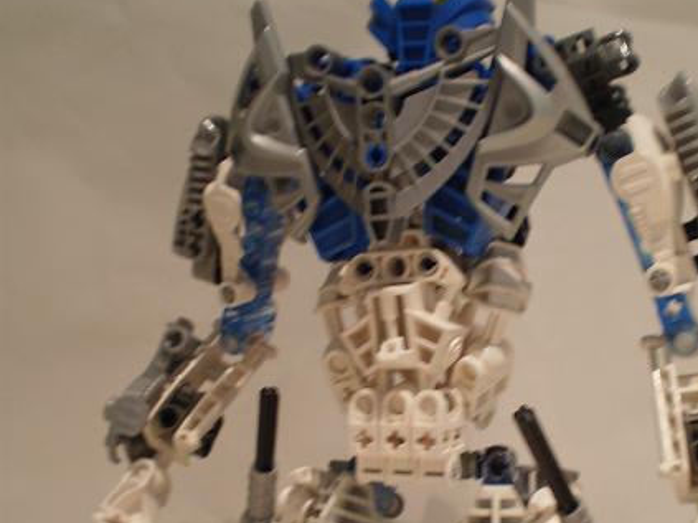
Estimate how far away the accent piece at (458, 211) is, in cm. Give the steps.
Opposite edges: (450, 178), (477, 262)
Physical size ~ 1.9 cm
Size in pixels = sqrt((477 - 450)**2 + (262 - 178)**2) = 88 px
Focal length ~ 1120 px
Distance from the camera = focal length * physical size / size in pixels = 1120 * 1.9 / 88 = 24.2 cm
